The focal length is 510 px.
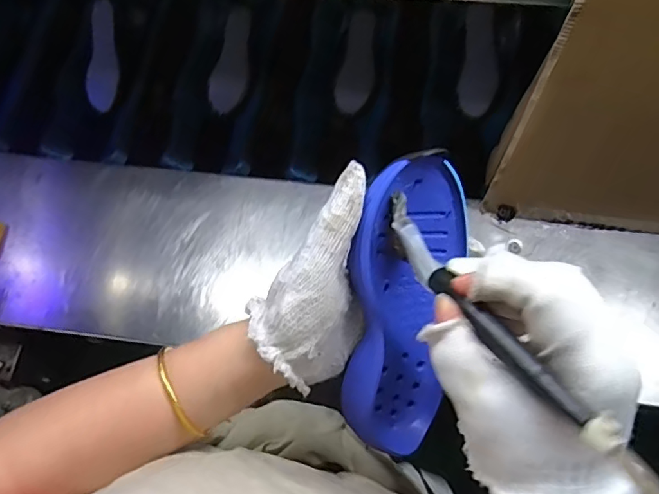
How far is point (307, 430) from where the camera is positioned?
0.450 m

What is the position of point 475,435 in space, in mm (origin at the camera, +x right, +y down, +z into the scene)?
(66, 86, 232)

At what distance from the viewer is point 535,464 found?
219 millimetres

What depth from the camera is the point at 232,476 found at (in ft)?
0.891

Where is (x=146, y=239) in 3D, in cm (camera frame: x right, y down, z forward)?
(-24.6, -1.0, 68.6)

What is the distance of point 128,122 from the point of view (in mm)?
805

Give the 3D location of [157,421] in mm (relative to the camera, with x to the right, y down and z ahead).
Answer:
(-101, 103, 301)

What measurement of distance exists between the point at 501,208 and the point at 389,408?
1.293 ft

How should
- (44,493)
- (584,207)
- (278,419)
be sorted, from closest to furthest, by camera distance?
(44,493)
(278,419)
(584,207)

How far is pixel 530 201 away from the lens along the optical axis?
645 millimetres

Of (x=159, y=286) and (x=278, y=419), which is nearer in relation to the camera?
(x=278, y=419)

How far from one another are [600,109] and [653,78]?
0.055 meters

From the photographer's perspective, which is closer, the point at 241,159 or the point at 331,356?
the point at 331,356

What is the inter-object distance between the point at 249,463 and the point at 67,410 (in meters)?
0.111

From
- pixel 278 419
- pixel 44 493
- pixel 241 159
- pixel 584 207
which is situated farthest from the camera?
pixel 241 159

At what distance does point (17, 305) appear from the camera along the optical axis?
66.1 cm

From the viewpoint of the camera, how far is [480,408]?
230mm

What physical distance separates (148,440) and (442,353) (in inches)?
7.12

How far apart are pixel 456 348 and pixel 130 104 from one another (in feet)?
2.433

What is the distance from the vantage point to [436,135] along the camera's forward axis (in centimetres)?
79.1

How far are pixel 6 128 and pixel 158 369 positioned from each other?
70.4cm

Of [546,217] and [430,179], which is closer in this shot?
[430,179]

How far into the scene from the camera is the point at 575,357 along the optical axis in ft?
0.704
